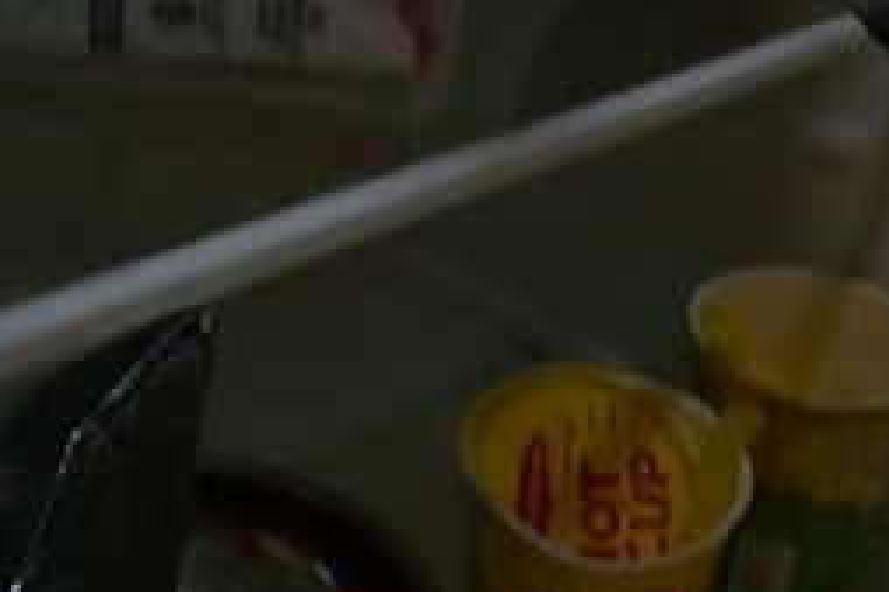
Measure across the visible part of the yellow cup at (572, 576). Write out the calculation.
Real size ~ 6.8 cm
Endpoints: (474, 576), (712, 576)
Size in pixels = 712 - 474 = 238 px
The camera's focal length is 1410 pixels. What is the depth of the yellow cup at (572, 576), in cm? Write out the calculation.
Distance from the camera = focal length * real size / size in pixels = 1410 * 6.8 / 238 = 40.3 cm
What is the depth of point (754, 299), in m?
0.528
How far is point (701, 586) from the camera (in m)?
0.406
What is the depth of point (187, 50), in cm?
30.6
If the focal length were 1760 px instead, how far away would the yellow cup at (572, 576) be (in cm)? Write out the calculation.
Distance from the camera = focal length * real size / size in pixels = 1760 * 6.8 / 238 = 50.3 cm
